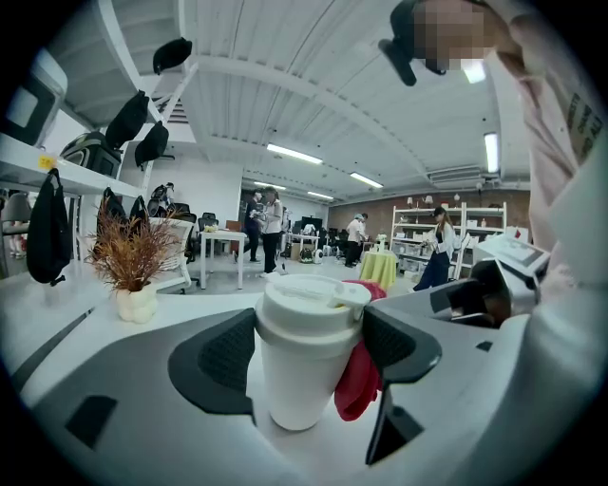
Going straight from the surface at [199, 263] to the surface at [302, 256] covers 2.57m.
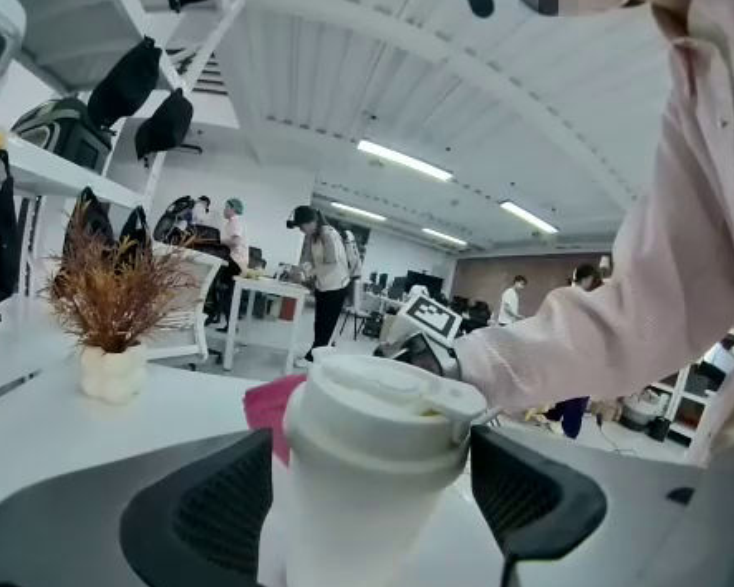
Going straight from the surface at [448, 115] to the white lidded drink container at [368, 486] covers 3.13m.
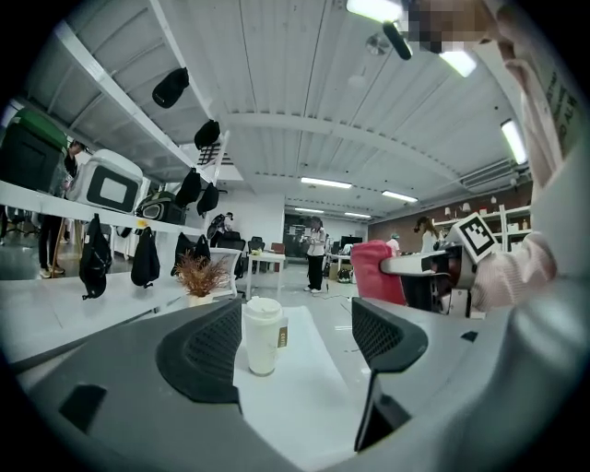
Going straight from the surface at [348, 341] to the cup at [262, 333] covers 1.57m.
